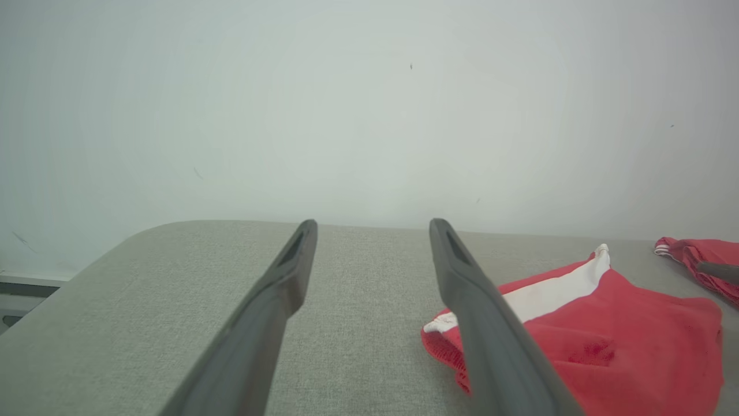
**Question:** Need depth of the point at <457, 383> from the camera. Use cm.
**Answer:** roughly 22.2 cm

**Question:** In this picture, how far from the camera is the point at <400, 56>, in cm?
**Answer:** roughly 49.4 cm

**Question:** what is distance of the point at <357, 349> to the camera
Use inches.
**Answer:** roughly 9.7 in

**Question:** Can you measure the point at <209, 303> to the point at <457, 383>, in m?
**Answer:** roughly 0.245 m

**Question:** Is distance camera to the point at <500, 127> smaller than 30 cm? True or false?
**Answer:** false

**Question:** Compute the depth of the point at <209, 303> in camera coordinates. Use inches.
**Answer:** roughly 11.0 in

